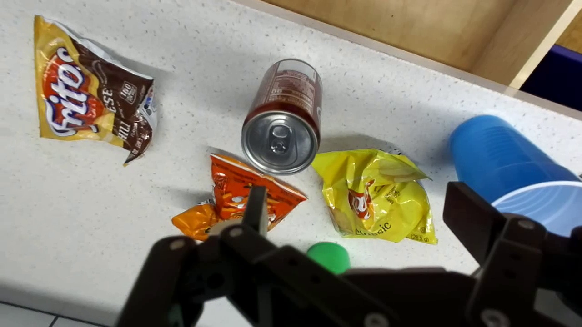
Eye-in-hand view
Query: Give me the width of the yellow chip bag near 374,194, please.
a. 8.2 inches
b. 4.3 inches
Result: b.
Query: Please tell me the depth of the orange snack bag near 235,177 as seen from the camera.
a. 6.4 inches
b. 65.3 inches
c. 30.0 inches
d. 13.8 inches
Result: d.
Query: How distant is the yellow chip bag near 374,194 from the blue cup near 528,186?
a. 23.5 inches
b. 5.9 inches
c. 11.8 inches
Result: b.
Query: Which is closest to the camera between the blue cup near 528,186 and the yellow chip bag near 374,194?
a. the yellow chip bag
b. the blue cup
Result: b.
